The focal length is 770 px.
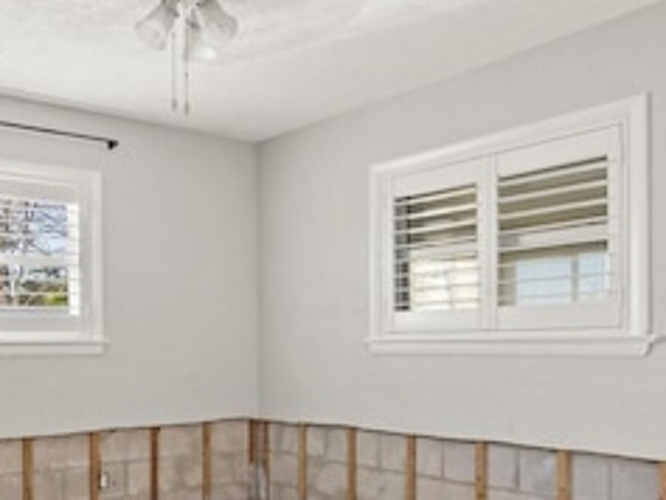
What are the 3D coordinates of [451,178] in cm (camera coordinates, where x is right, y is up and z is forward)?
(61, 37, 463)

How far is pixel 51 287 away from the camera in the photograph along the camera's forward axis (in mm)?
4571

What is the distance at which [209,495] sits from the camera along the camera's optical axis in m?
5.21

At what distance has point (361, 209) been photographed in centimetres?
508

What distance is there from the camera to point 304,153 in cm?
548

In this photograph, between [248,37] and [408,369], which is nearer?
[248,37]

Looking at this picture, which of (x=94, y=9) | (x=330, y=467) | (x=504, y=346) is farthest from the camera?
(x=330, y=467)

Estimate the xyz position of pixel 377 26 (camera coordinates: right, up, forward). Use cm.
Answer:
(17, 102, 390)

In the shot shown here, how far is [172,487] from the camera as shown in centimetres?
500

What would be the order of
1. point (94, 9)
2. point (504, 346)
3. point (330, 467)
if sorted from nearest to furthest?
point (94, 9)
point (504, 346)
point (330, 467)

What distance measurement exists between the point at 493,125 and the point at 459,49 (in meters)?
0.45

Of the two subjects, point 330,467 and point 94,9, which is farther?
point 330,467

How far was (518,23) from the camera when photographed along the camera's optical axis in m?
4.01

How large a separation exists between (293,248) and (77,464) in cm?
210

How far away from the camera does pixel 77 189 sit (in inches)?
187

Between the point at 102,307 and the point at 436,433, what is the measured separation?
2.18m

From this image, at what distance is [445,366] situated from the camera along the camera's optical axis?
454cm

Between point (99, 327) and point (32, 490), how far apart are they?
110 cm

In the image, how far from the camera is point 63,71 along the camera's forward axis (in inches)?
163

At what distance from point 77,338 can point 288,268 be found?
1.60 m

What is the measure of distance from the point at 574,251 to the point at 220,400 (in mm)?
2521

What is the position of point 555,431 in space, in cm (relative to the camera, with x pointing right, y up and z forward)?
(108, -93, 406)

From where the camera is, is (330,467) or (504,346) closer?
(504,346)
